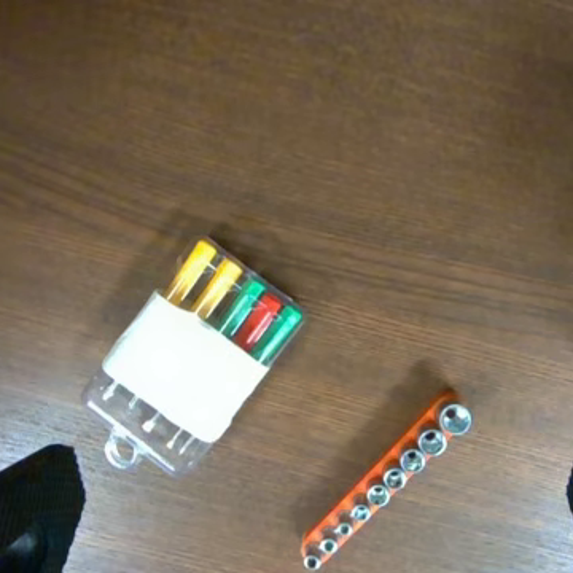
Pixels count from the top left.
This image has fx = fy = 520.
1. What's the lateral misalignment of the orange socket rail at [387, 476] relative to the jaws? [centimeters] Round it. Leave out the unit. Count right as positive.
+3
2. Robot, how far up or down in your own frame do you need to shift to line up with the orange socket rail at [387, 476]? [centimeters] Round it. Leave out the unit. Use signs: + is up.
-13
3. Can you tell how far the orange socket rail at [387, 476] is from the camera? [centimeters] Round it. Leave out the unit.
27
